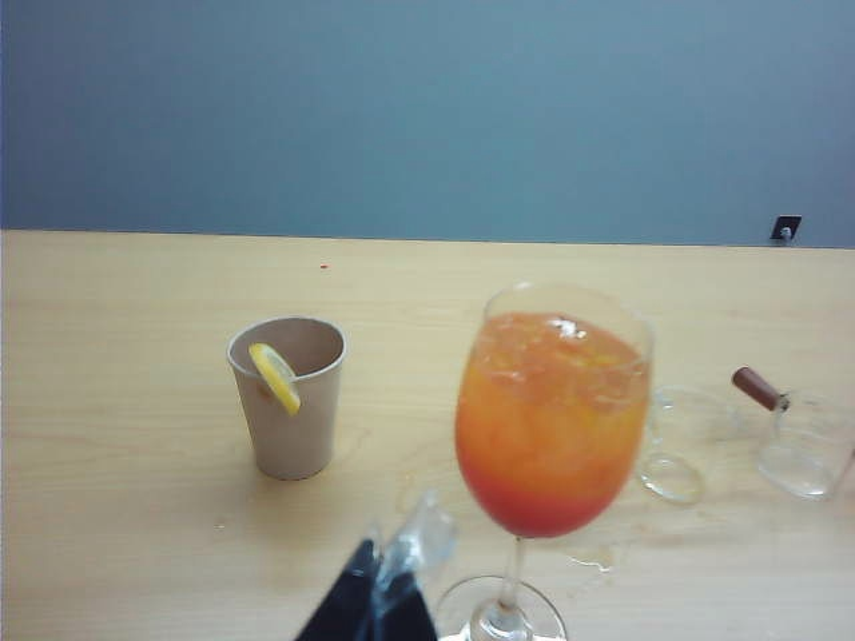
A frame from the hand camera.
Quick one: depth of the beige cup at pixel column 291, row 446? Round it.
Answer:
about 0.39 m
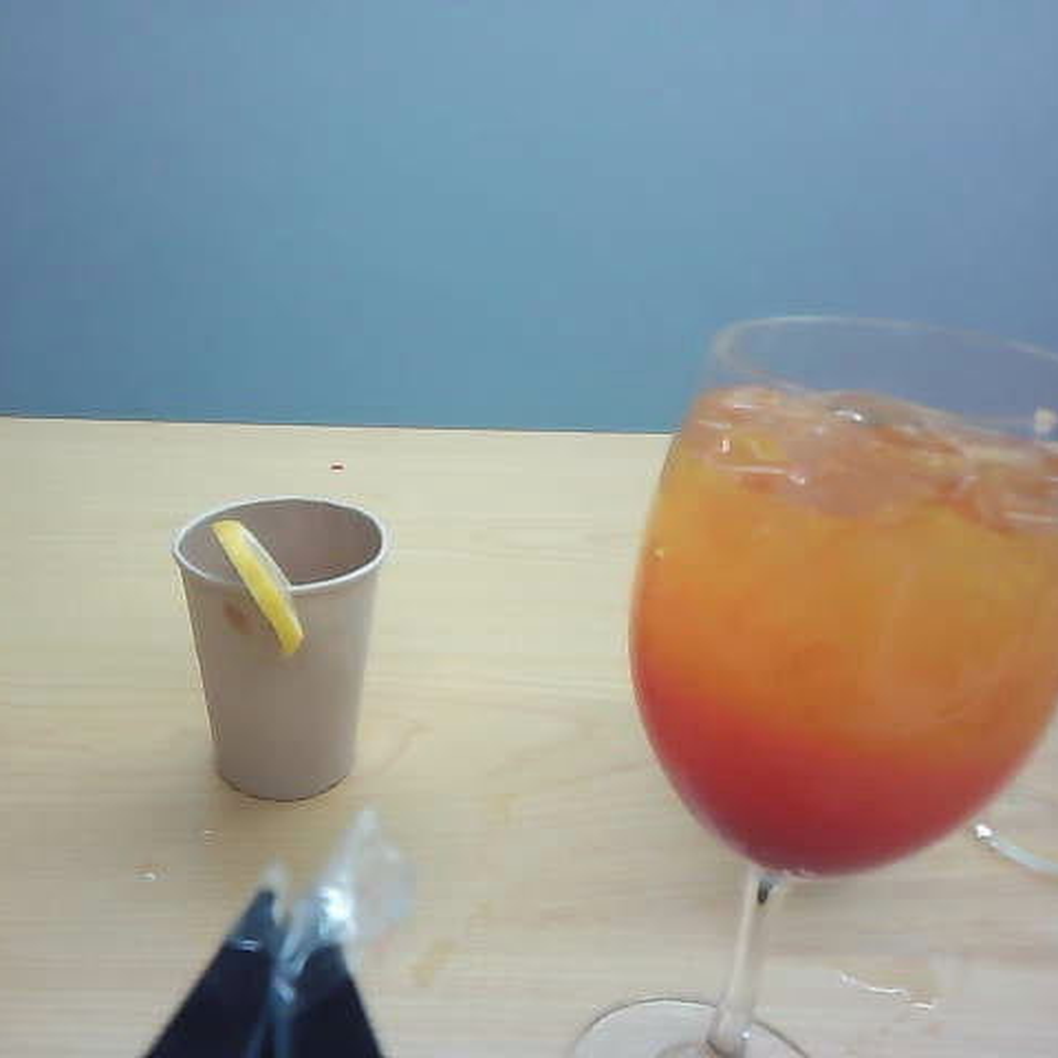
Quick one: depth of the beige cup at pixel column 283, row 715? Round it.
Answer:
about 0.34 m
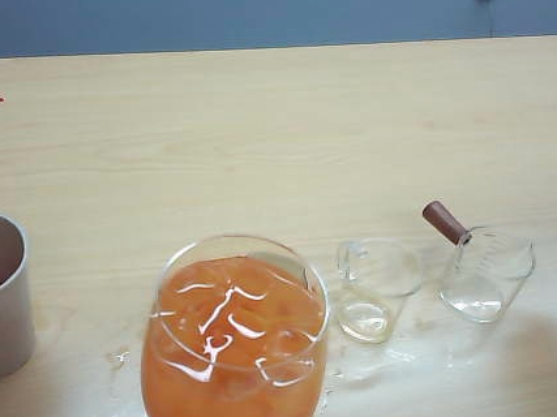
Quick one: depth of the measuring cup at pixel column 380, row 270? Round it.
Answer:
about 0.52 m
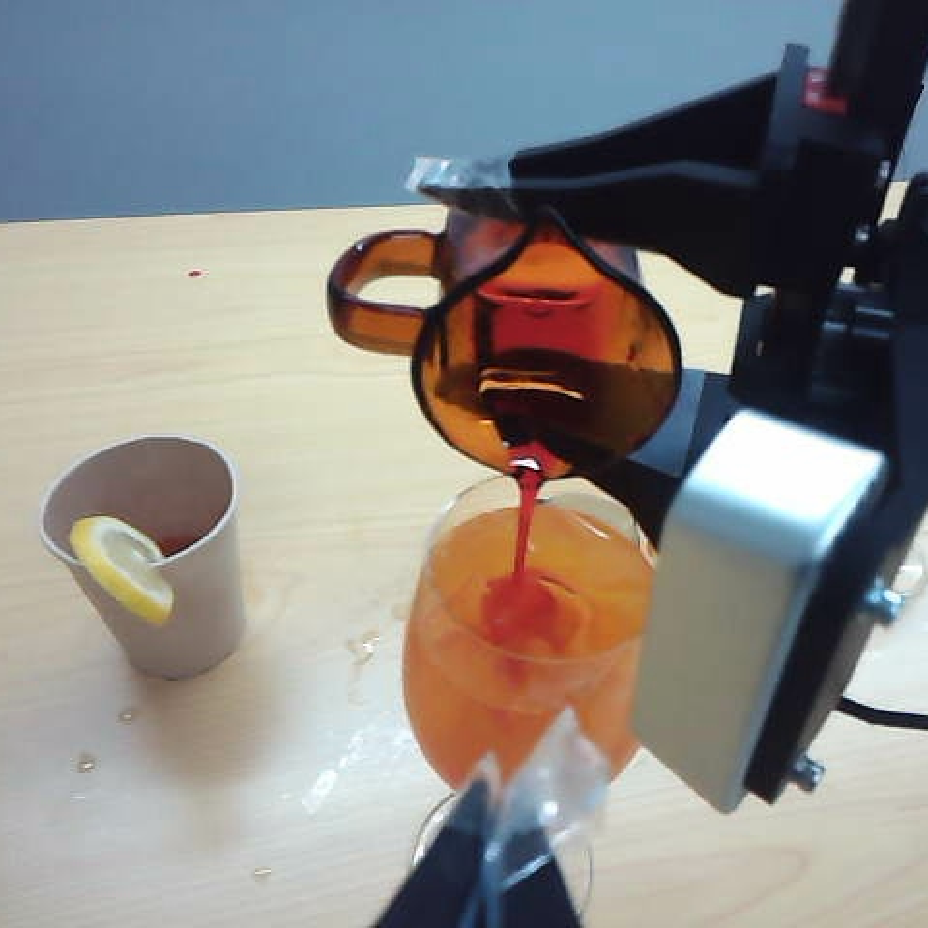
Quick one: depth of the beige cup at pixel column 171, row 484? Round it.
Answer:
about 0.40 m
